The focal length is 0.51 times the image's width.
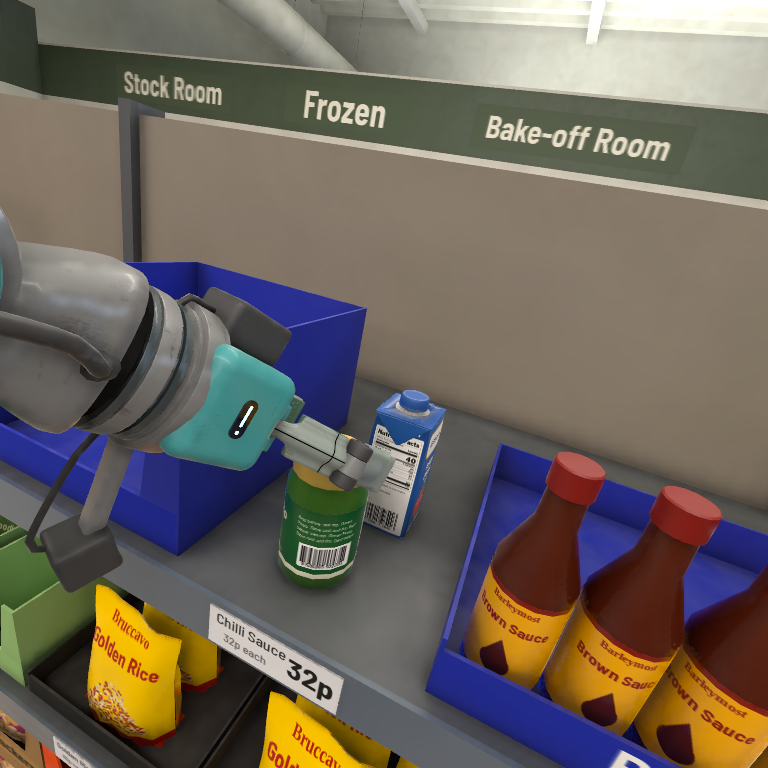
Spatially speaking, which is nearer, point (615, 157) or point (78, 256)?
point (78, 256)

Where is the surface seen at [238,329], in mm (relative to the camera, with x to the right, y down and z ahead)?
(-67, -25, 188)

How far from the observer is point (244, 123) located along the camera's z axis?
3929mm

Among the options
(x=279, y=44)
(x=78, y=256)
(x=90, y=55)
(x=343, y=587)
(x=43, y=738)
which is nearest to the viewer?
(x=78, y=256)

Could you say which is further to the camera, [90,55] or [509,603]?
[90,55]

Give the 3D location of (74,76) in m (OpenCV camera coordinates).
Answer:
(-3.388, -3.366, 4.510)

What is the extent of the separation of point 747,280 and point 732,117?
3.219m

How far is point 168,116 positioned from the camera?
4.217 meters

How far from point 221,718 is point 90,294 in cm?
61.9

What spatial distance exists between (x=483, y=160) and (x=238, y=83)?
2.449 m

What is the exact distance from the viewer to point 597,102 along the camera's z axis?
2910mm

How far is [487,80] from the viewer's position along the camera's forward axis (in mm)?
8031

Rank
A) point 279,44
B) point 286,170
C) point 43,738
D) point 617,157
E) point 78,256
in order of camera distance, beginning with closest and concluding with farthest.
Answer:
point 78,256 → point 43,738 → point 286,170 → point 617,157 → point 279,44

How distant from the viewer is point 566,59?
7498mm

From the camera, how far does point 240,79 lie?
382.6cm

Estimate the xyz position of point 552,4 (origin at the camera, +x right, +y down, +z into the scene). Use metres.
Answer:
(2.779, -6.259, 6.794)

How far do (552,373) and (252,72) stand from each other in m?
4.458

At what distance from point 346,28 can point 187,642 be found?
11.346 m

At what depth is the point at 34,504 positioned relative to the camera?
0.358 meters

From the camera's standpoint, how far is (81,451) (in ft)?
0.567

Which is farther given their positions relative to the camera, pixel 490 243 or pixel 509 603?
pixel 490 243

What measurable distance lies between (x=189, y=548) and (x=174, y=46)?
8.092 meters

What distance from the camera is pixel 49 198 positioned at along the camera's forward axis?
95.7cm
